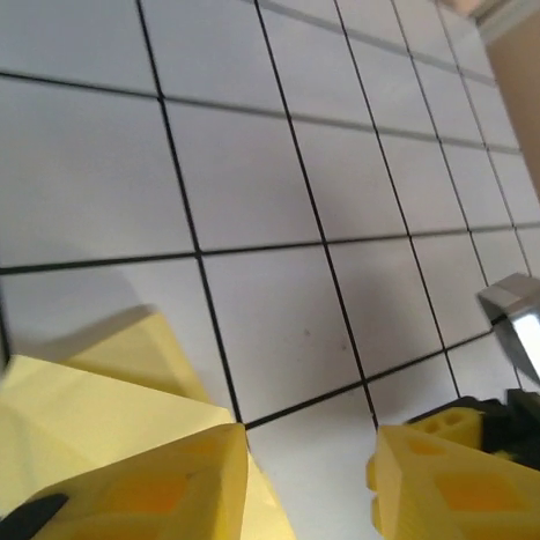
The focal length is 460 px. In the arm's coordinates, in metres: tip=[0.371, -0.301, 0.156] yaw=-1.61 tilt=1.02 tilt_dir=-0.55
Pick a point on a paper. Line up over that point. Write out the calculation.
Paper: pixel (57, 422)
Where the gripper would land: (102, 453)
Error right in the picture: about -0.021 m
Error up in the picture: about 0.012 m
Picture right, in the arm's axes = (cos(yaw), sin(yaw)) = (cos(-1.61), sin(-1.61)) = (-0.039, -0.999)
Picture up, in the arm's axes = (-sin(yaw), cos(yaw)) = (0.999, -0.039)
Move = error right * picture right + error up * picture up = -0.021 * (-0.039, -0.999) + 0.012 * (0.999, -0.039) = (0.013, 0.021) m
Goal = tip + move = (0.371, -0.301) + (0.013, 0.021) = (0.384, -0.280) m
Length of the move = sqrt(0.013^2 + 0.021^2) = 0.025 m
Lined up already (within 0.02 m)? 0.025 >= 0.02, so no
